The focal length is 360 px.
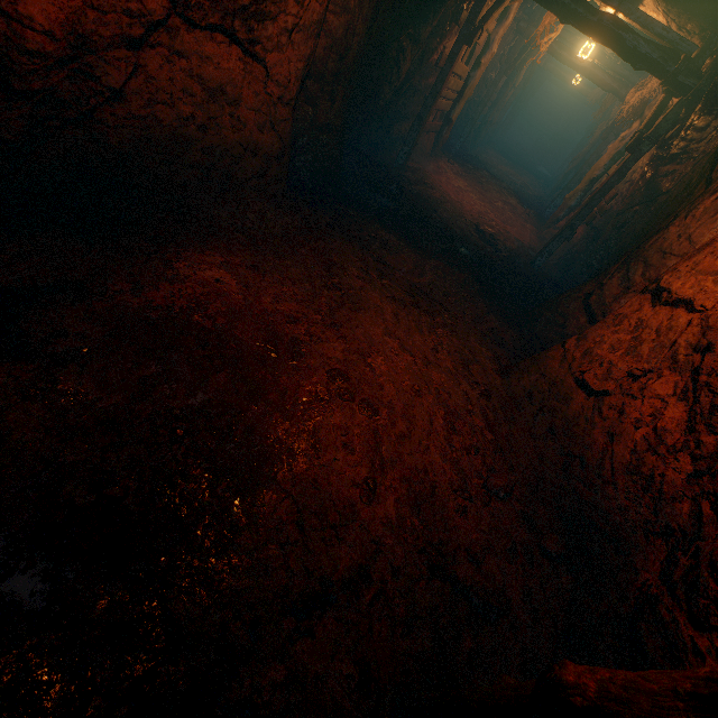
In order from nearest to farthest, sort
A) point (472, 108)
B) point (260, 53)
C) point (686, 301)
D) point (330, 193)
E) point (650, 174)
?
point (686, 301) → point (260, 53) → point (330, 193) → point (650, 174) → point (472, 108)

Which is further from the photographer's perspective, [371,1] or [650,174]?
[650,174]

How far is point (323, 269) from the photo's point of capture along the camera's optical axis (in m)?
4.68

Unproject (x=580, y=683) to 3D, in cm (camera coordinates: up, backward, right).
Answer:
(-111, -123, 76)

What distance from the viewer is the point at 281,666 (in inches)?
79.6

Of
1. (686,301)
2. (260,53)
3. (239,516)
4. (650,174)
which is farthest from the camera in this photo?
(650,174)

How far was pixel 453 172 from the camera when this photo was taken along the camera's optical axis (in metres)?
11.5

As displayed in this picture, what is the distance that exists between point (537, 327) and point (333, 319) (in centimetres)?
356

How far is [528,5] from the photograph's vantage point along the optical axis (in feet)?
37.4

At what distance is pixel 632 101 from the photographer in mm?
8258

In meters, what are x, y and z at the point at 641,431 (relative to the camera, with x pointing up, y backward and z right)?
(-0.64, -3.17, 2.49)

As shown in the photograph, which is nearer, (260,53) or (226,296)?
(226,296)

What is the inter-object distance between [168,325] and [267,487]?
1.55 meters

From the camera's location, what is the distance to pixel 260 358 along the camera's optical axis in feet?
10.6

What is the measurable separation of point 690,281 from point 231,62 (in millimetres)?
5087

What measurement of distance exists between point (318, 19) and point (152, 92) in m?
2.17

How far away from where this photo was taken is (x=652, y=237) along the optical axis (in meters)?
4.68

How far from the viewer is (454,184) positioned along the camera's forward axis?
34.8ft

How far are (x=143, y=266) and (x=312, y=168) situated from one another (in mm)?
3718

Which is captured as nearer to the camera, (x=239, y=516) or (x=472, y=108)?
(x=239, y=516)

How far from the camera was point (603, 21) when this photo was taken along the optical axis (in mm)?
6121

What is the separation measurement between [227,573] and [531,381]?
383 cm

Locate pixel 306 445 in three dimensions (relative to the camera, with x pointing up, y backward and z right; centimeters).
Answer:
(-68, -282, -41)
